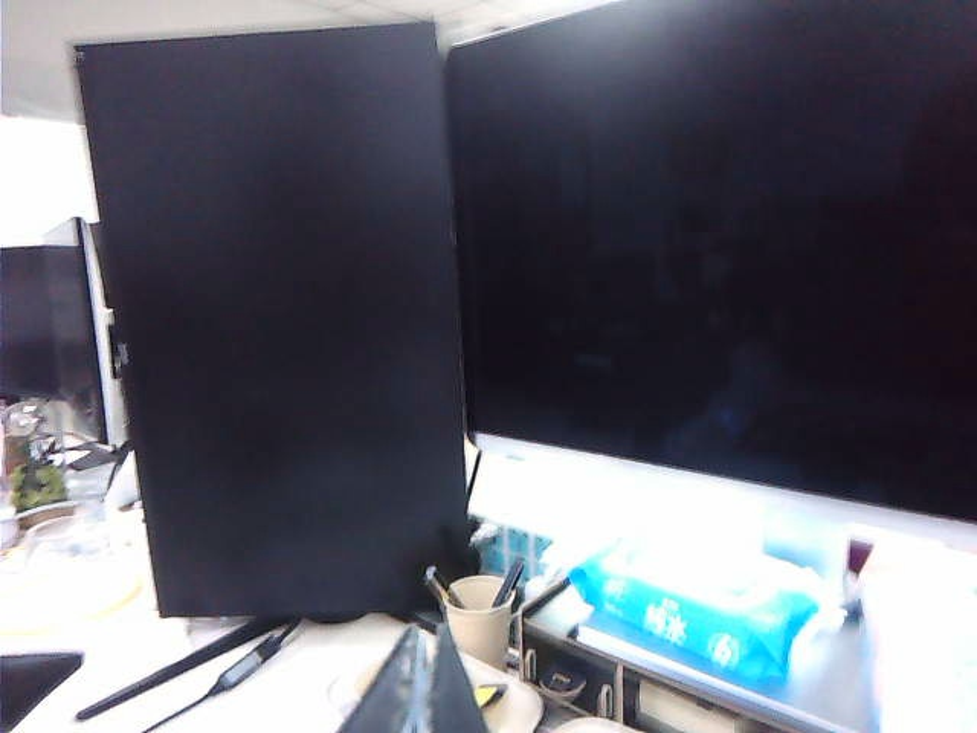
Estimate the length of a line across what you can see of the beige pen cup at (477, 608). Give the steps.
Physical span ~ 8.1 cm
Edge pixels: (472, 655), (482, 577)
Apparent span = sqrt((482 - 472)**2 + (655 - 577)**2) = 79 px
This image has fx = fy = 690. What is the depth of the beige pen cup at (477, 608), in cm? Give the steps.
Depth = focal length * physical span / apparent span = 690 * 8.1 / 79 = 70.7 cm
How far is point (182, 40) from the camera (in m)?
0.675
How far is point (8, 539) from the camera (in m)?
1.067
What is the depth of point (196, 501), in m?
0.782
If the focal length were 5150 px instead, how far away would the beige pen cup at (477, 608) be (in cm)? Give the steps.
Depth = focal length * physical span / apparent span = 5150 * 8.1 / 79 = 528.0 cm
